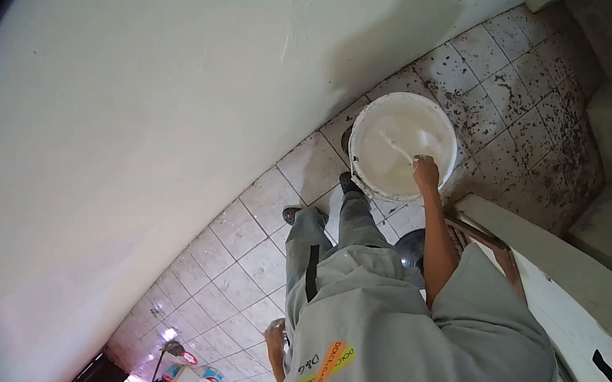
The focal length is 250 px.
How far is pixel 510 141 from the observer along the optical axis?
3.422ft

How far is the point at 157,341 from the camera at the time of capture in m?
2.180

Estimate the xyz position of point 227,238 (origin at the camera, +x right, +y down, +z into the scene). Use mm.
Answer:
(-511, 299, 1527)

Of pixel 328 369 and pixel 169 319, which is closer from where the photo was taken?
pixel 328 369

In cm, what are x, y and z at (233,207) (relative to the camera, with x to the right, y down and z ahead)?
(-44.6, 9.8, 147.0)

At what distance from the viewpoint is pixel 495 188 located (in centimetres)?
112.6

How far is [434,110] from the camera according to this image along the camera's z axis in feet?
1.858

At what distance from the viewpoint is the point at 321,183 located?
4.282ft

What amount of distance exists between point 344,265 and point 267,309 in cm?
135.0

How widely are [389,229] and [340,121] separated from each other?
0.641m

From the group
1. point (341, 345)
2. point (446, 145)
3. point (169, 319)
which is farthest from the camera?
point (169, 319)

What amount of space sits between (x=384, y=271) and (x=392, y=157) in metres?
0.430

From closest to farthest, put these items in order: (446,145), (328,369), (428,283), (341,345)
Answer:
(328,369), (341,345), (428,283), (446,145)

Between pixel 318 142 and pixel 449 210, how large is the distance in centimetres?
81.5

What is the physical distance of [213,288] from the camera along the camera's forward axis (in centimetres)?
165.7

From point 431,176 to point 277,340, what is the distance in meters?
0.545

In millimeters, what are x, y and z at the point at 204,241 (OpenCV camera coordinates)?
(-701, 335, 1582)

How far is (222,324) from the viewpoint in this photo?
1720 millimetres

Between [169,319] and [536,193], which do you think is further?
[169,319]

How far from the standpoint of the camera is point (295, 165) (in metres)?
1.336

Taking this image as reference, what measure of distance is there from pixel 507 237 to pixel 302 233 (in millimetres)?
796

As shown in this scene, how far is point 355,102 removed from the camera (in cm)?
120.5
